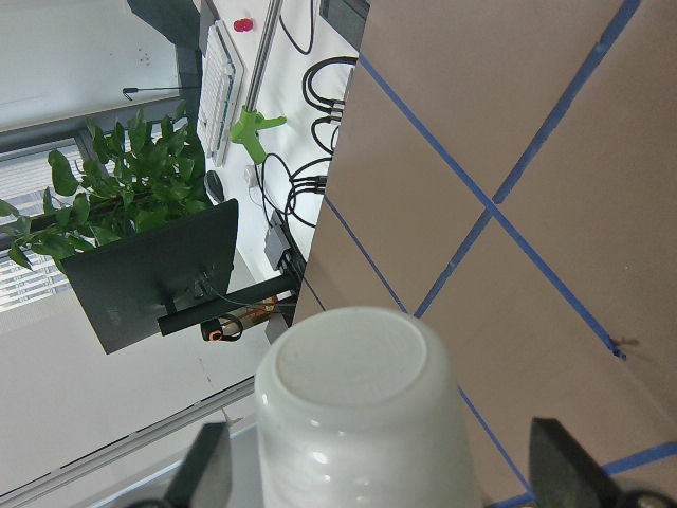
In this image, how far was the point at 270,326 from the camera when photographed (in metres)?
1.28

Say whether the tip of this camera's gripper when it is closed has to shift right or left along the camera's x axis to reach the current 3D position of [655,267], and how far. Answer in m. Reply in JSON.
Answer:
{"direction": "right", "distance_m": 0.208}

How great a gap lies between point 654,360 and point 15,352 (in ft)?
8.61

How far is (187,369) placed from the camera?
2.36 meters

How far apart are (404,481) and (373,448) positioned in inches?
0.54

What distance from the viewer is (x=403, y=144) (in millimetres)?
539

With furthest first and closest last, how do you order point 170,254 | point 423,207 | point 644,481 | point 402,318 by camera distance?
point 170,254 > point 423,207 > point 644,481 > point 402,318

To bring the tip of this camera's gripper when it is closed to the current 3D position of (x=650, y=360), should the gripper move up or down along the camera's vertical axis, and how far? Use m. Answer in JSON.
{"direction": "down", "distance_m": 0.023}

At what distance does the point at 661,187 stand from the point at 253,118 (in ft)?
2.26

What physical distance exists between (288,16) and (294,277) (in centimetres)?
55.6

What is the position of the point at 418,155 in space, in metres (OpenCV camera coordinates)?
(0.082, -0.105, 0.523)

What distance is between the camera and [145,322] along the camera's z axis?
1.11 metres

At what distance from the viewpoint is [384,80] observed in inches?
20.86

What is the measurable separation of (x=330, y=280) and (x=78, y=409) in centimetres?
187.1

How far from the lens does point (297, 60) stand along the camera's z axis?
2.708 feet

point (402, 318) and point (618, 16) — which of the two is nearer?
point (402, 318)

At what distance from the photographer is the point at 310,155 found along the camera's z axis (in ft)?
2.95

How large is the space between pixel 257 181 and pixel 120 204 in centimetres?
187.3

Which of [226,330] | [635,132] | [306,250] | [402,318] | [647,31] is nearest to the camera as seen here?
[402,318]

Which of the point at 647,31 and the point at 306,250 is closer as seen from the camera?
the point at 647,31

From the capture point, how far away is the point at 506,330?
0.50 meters

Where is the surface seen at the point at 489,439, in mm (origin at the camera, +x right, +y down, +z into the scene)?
(179, 224, 593)

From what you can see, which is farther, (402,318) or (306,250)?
(306,250)

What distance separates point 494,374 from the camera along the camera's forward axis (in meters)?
0.54

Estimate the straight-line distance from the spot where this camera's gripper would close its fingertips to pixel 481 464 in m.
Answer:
0.54

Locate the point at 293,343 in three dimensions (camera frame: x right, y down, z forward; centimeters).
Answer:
(-1.4, 2.7, 15.1)

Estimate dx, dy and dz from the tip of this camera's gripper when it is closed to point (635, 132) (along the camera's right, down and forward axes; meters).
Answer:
(0.183, -0.138, 0.163)
